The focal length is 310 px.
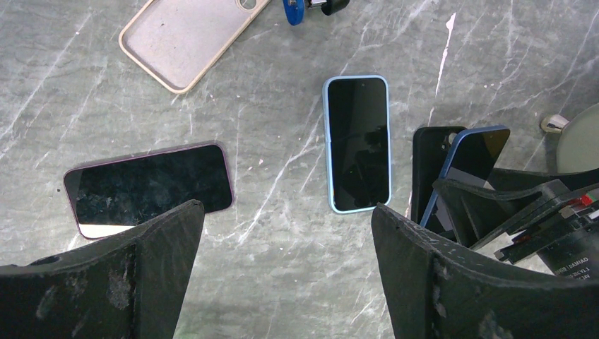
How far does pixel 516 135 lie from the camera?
1.339 ft

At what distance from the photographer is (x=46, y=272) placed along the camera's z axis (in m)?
0.061

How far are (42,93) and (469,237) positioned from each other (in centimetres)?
41.6

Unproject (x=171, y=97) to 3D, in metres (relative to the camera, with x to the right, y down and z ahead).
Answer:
(-0.126, -0.073, 0.299)

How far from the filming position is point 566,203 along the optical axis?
8.29 inches

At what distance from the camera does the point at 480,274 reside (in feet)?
0.220

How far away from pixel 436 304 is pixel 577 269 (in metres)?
0.232

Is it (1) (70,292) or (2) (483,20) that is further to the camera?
(2) (483,20)

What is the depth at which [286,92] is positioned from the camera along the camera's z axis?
32.6 centimetres

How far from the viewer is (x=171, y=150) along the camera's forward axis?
303mm

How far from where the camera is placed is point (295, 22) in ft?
0.988

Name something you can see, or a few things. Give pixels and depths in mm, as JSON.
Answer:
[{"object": "phone", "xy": [475, 157], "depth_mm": 352}, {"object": "empty beige case", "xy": [186, 39], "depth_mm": 293}]

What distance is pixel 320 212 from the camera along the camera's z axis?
0.354 meters

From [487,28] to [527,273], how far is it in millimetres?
409

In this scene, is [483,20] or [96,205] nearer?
[96,205]

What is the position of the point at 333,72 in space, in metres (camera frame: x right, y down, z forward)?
(0.039, -0.109, 0.335)

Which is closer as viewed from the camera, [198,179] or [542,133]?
[198,179]

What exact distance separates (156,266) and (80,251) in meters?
0.023
